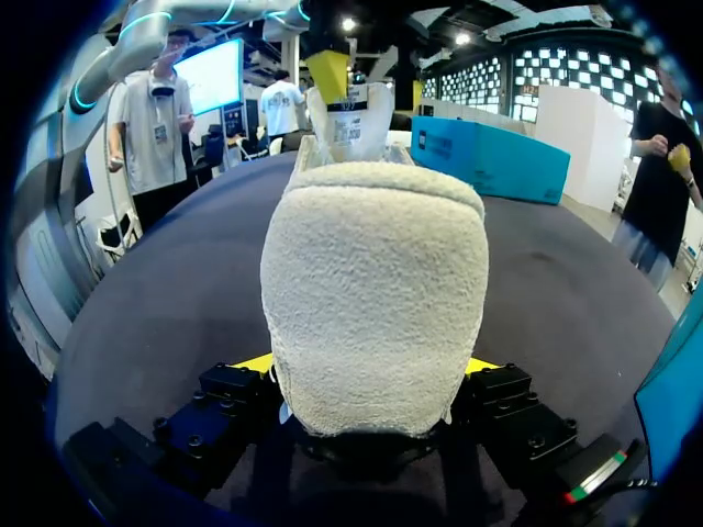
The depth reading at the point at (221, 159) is 86.9 inches.
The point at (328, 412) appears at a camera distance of 2.4 inches.
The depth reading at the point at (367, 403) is 2.4 inches.
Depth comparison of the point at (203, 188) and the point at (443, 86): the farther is the point at (443, 86).
